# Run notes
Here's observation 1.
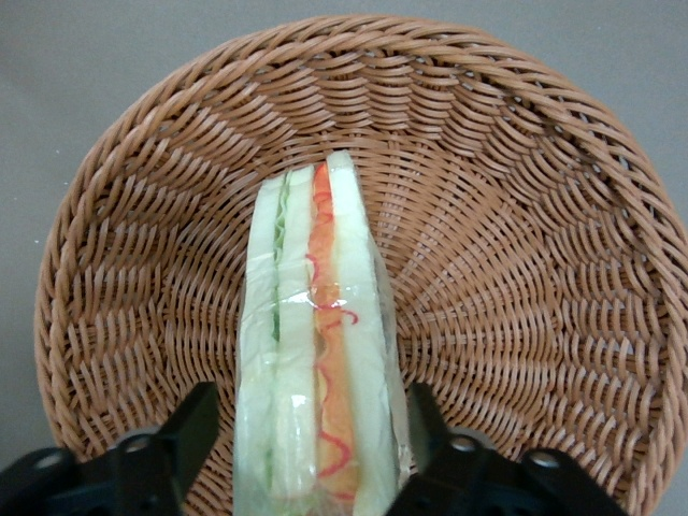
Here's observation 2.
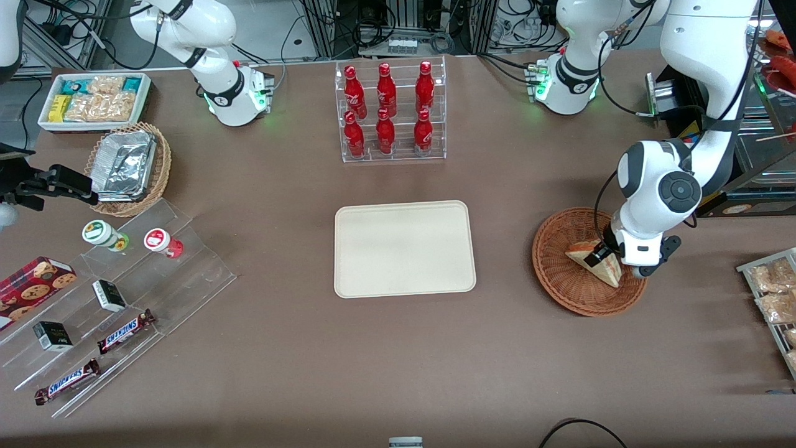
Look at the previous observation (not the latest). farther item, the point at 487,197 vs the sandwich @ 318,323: the point at 487,197
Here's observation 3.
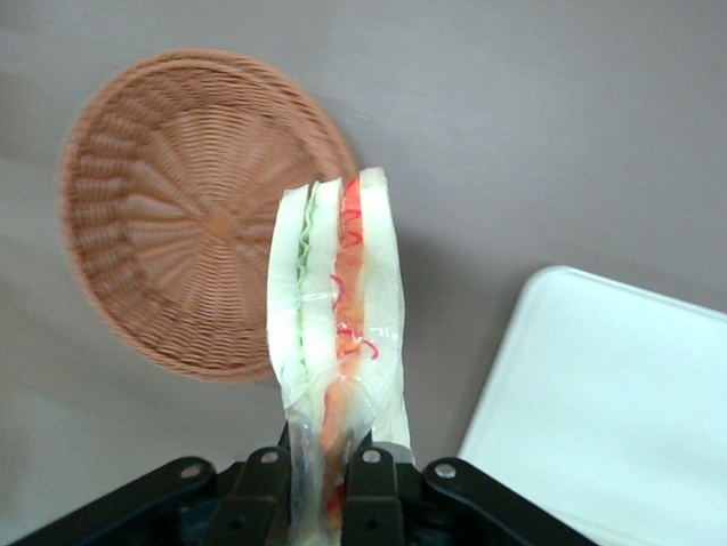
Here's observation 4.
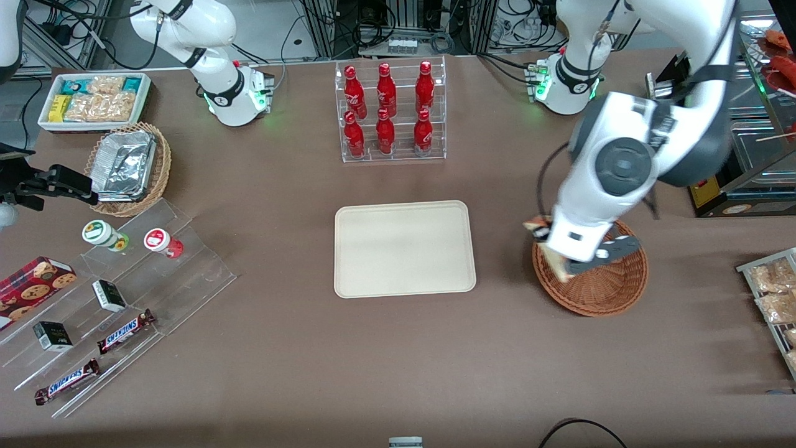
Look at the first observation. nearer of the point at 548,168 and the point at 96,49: the point at 548,168
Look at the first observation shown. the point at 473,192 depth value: 210 millimetres
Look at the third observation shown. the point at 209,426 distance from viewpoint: 500 millimetres
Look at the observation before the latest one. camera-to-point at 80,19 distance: 424 millimetres
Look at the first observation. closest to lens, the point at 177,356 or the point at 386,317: the point at 386,317
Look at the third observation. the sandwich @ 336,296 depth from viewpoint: 152 millimetres
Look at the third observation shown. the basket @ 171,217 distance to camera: 440 millimetres
